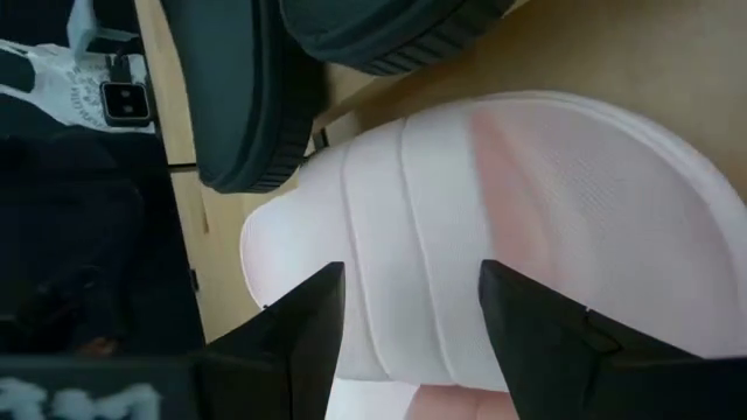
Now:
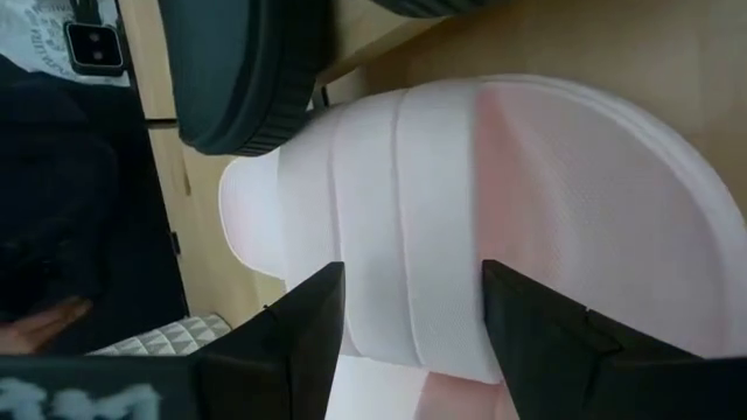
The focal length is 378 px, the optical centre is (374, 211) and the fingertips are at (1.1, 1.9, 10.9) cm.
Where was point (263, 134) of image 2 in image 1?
[270, 173]
